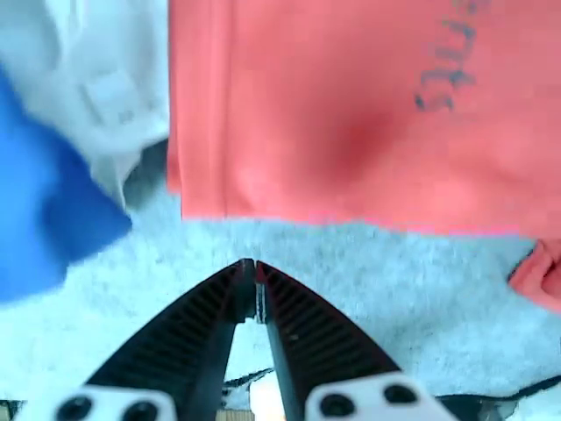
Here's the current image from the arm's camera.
- what depth is the spot at (x=431, y=299) at
a) 0.117 meters
b) 0.233 meters
c) 0.464 meters
d) 0.924 meters
- b
- what depth is the spot at (x=556, y=277) at
a) 0.217 meters
b) 0.147 meters
- a
- what depth is the spot at (x=364, y=262) at
a) 0.116 meters
b) 0.065 meters
c) 0.208 meters
d) 0.036 meters
- c
